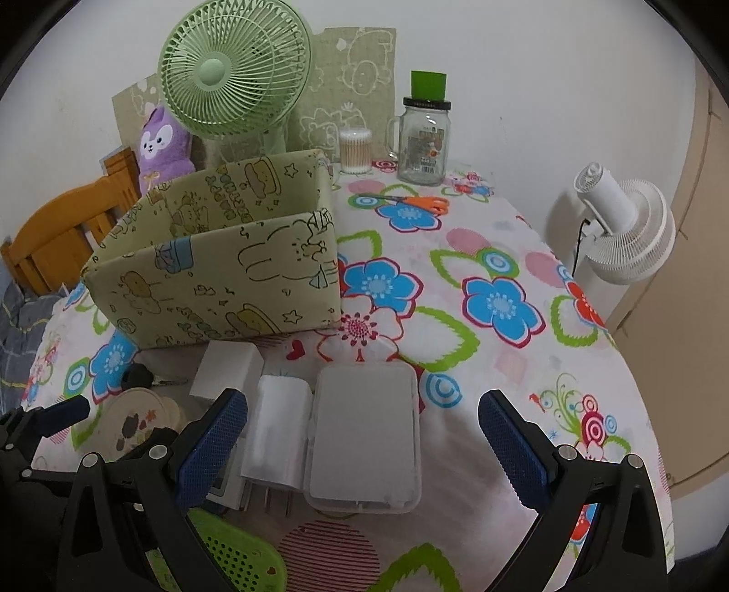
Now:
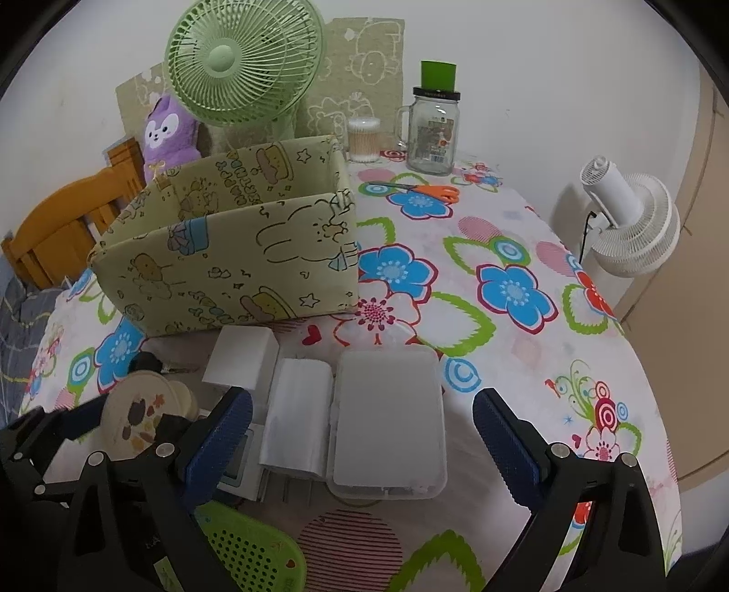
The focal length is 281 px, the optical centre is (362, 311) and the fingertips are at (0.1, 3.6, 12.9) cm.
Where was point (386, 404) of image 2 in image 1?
[362, 420]
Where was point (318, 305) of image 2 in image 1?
[301, 321]
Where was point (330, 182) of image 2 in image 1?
[315, 197]
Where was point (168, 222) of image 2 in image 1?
[158, 238]
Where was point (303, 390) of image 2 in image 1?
[281, 406]
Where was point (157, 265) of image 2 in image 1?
[146, 282]
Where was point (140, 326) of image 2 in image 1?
[132, 338]
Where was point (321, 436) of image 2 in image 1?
[299, 450]
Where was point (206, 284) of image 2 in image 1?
[193, 301]
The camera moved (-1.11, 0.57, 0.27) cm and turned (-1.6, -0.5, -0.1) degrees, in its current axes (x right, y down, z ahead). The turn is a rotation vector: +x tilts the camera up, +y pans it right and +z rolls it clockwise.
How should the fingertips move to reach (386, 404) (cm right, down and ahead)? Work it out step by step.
In image 1: (362, 420)
Lens distortion: small
Corrected for the turn = (362, 420) rotated by (1.6, 0.5, 0.1) degrees = (364, 411)
Parallax in x = 364 − 386 = -22 px
Pixels from centre = 364 − 362 = 2 px
Depth = (focal length × move right − pixels from centre × move ahead) / parallax = (281 × (-1.11) − 2 × 0.27) / (-22) = (-311.91 − 0.54) / (-22) = -312.45 / (-22) = 14.2 cm
Right of the camera ≈ 1.2 cm
Down from the camera ≈ 4.9 cm
From the fingertips = (right, down, depth) − fingertips = (1.2, 4.9, 14.2) − (0.1, 3.6, 12.9) = (1.1, 1.3, 1.3) cm
If I closed now, would that point be between the fingertips? maybe
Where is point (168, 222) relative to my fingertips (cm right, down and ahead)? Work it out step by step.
In image 1: (158, 238)
Lens distortion: too large to triangulate
Depth ≈ 23.5 cm
Right of the camera ≈ -20.5 cm
Down from the camera ≈ -9.5 cm
From the fingertips = (right, down, depth) − fingertips = (-20.5, -9.5, 23.5) − (0.1, 3.6, 12.9) = (-20.6, -13.1, 10.6) cm
If I closed now, would that point be between the fingertips? no
